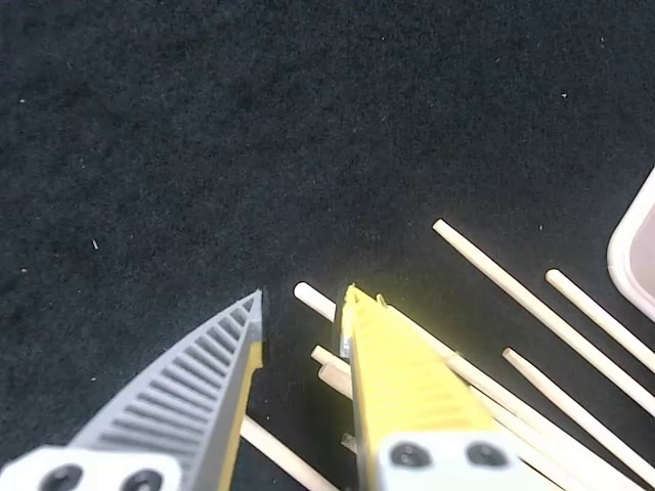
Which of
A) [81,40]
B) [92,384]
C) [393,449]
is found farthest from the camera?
[81,40]

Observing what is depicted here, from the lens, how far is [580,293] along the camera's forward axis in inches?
7.14

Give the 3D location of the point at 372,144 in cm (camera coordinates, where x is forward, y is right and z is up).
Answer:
(18.4, 2.2, 3.8)

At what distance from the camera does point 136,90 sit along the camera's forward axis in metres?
0.175

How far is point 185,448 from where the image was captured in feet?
0.267

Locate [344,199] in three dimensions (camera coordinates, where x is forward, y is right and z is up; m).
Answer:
(0.178, 0.011, 0.015)

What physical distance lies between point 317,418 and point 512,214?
0.357 feet

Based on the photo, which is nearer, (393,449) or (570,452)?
(393,449)

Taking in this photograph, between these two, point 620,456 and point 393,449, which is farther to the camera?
point 620,456

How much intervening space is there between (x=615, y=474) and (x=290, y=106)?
0.183 metres

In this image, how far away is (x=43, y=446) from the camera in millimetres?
145

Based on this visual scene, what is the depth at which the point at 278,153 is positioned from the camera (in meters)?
0.178

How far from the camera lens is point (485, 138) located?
192 millimetres

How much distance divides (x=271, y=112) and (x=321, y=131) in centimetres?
2.1

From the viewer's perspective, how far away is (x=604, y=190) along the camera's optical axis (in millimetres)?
195

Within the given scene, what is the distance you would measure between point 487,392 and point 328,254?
7.6 centimetres

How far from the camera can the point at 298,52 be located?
7.43 inches

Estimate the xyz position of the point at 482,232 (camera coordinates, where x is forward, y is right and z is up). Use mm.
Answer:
(183, 65, 3)

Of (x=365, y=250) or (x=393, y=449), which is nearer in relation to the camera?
(x=393, y=449)

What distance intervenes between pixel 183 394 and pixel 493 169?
0.492 ft

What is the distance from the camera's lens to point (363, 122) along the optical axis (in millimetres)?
186

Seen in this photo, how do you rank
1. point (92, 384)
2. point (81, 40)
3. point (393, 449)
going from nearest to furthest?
1. point (393, 449)
2. point (92, 384)
3. point (81, 40)

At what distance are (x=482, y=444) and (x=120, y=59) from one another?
0.175 meters
